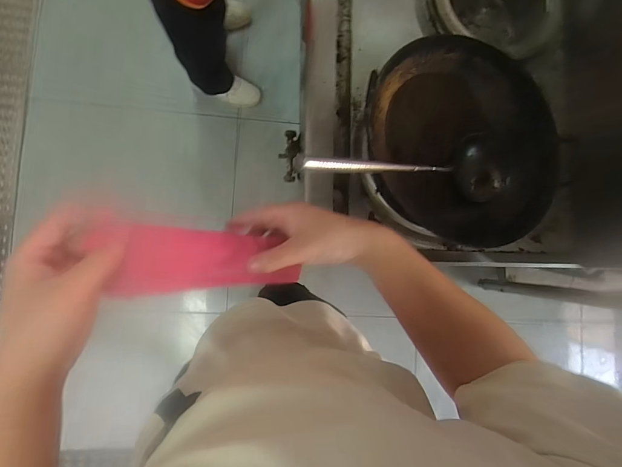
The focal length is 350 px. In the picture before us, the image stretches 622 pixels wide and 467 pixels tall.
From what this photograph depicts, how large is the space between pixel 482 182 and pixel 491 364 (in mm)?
483

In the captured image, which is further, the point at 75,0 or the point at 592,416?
the point at 75,0

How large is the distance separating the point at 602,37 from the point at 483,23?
261 mm

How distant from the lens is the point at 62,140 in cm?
137.3

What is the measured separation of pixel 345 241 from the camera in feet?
1.18

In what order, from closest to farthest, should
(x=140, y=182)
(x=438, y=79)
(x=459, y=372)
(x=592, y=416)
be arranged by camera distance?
(x=592, y=416)
(x=459, y=372)
(x=438, y=79)
(x=140, y=182)

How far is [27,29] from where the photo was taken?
55.71 inches

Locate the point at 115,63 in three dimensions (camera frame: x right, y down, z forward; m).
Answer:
(-0.759, -0.660, 1.373)

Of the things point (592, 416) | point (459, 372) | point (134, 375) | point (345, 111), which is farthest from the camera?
point (134, 375)

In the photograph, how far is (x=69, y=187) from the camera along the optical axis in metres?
1.40

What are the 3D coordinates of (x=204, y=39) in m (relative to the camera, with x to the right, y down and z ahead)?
(-0.365, -0.663, 1.207)

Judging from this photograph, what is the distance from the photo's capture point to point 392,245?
1.209 feet

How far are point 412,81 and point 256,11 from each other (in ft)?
3.89

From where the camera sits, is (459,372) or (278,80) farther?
(278,80)

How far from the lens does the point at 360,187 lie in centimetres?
73.4

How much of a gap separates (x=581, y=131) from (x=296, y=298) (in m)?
0.76

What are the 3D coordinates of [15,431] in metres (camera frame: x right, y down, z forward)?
(-0.227, 0.152, 0.271)

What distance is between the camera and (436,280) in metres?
0.37

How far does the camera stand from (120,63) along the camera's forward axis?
4.503ft

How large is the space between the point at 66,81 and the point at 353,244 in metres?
1.53

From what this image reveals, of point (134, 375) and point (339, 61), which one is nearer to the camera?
point (339, 61)

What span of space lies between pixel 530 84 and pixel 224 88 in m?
1.08

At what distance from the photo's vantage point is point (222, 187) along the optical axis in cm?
151.7
